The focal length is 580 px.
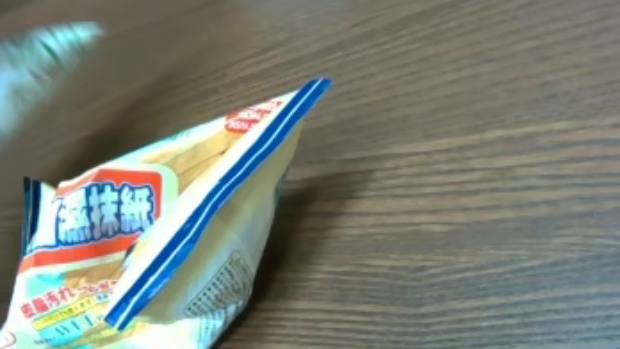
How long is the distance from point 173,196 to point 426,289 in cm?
11.8

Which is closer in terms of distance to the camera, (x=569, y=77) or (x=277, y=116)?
(x=277, y=116)

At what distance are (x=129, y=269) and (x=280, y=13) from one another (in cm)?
28.0

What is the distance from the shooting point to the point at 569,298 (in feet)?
0.690

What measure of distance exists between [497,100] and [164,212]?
170 mm

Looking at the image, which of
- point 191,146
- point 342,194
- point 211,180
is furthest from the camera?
point 342,194

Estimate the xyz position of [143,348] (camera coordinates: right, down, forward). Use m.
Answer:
(-0.074, 0.077, 0.248)

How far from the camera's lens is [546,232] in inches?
9.15

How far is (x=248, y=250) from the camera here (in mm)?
250

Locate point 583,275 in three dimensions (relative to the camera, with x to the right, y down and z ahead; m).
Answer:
(0.102, 0.038, 0.214)

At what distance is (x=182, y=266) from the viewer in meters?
0.220

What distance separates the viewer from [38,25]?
702mm

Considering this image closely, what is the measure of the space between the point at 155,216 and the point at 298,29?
0.213 m

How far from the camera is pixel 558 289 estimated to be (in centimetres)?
21.4

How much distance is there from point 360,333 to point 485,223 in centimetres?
7.1

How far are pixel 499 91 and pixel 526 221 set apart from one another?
8.2cm

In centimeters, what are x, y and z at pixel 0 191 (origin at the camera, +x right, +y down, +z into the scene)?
(-25.4, 1.4, 47.0)

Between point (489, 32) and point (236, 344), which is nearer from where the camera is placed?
point (236, 344)

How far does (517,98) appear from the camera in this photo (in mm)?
287

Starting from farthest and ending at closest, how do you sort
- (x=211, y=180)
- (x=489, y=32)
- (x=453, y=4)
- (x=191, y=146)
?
1. (x=453, y=4)
2. (x=489, y=32)
3. (x=191, y=146)
4. (x=211, y=180)

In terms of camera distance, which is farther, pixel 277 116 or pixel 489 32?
pixel 489 32

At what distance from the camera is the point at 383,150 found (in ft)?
0.998

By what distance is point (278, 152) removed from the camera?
9.97 inches
